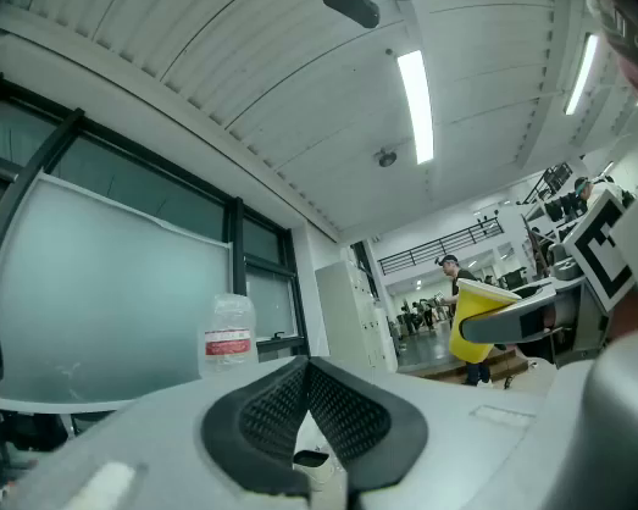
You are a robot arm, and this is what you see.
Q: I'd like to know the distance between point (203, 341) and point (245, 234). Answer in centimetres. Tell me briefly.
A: The 3D distance between point (203, 341) and point (245, 234) comes to 155 centimetres.
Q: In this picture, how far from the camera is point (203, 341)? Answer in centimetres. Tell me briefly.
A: Point (203, 341) lies at roughly 63 centimetres from the camera.
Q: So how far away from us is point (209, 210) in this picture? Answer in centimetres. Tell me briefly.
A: Point (209, 210) has a depth from the camera of 166 centimetres.
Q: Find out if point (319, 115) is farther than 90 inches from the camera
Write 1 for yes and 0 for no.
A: 0
